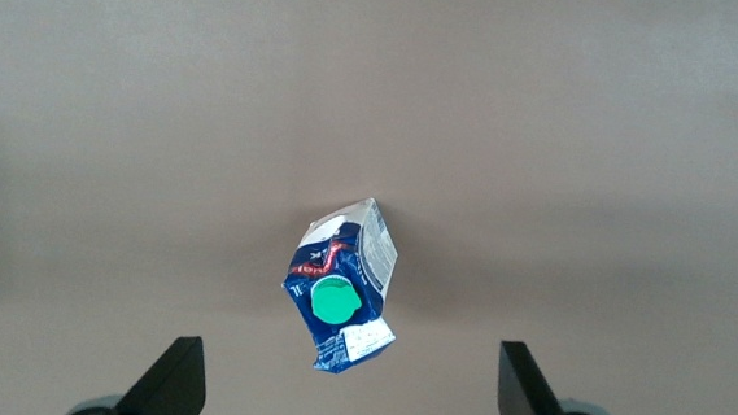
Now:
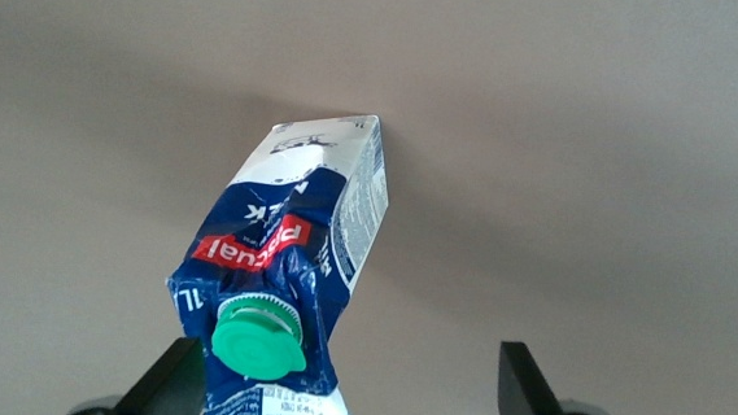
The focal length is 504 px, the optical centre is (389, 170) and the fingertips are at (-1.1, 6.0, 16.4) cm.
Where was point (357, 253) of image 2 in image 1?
[382, 277]
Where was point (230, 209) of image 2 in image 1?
[302, 256]
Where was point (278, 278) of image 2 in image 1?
[336, 267]
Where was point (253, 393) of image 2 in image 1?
[339, 339]
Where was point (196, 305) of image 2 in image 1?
[299, 293]
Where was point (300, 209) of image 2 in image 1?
[338, 239]
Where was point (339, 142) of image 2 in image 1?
[352, 211]
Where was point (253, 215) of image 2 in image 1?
[314, 257]
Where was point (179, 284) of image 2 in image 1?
[289, 284]
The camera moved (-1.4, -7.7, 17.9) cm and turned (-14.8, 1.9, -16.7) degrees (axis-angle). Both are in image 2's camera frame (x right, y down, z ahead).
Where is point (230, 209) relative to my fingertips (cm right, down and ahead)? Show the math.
Match in image 1: (302, 256)
Lens distortion: small
Corrected for the turn = (302, 256) rotated by (14.8, -1.9, 16.7) degrees = (283, 96)
Disparity in y = 96 − 209 = -113 px
Pixels from centre = 96 − 170 = -74 px
Depth = (focal length × move down − pixels from centre × move ahead) / disparity = (504 × (-7.7) − (-74) × 17.9) / (-113) = (-3880.8 − (-1324.6)) / (-113) = -2556.2 / (-113) = 22.6 cm
Right of the camera = (x − centre x) × depth / focal length = (230 − 389) × 22.6 / 504 = -7.1 cm
Down from the camera = (y − centre y) × depth / focal length = (209 − 170) × 22.6 / 504 = 1.7 cm
From the fingertips = (right, down, depth) − fingertips = (-7.1, 1.7, 22.6) − (-1.1, 6.0, 16.4) = (-6.0, -4.3, 6.2) cm
Would the fingertips close on that exact spot? no
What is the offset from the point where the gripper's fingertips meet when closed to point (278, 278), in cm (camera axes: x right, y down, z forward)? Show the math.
Match in image 1: (336, 267)
Lens distortion: small
Corrected for the turn = (336, 267) rotated by (14.8, -1.9, 16.7) degrees = (313, 116)
Disparity in y = 116 − 278 = -162 px
Pixels from centre = 116 − 170 = -54 px
Depth = (focal length × move down − pixels from centre × move ahead) / disparity = (504 × (-7.7) − (-54) × 17.9) / (-162) = (-3880.8 − (-966.6)) / (-162) = -2914.2 / (-162) = 18.0 cm
Right of the camera = (x − centre x) × depth / focal length = (278 − 389) × 18.0 / 504 = -4.0 cm
Down from the camera = (y − centre y) × depth / focal length = (278 − 170) × 18.0 / 504 = 3.9 cm
From the fingertips = (right, down, depth) − fingertips = (-4.0, 3.9, 18.0) − (-1.1, 6.0, 16.4) = (-2.9, -2.1, 1.6) cm
Would the fingertips close on that exact spot? no
